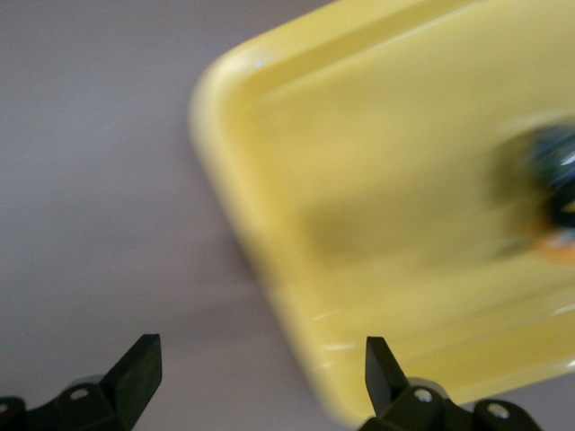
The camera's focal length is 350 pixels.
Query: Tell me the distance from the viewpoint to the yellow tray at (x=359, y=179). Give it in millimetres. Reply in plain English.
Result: The yellow tray at (x=359, y=179) sits about 215mm away.
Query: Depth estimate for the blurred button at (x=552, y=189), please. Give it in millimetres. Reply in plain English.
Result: It's roughly 196mm from the lens.
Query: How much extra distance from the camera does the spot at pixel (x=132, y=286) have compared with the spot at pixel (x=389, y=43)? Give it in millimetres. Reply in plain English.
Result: That's about 48mm.
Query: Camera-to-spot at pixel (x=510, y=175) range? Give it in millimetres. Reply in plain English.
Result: Estimated at 216mm.
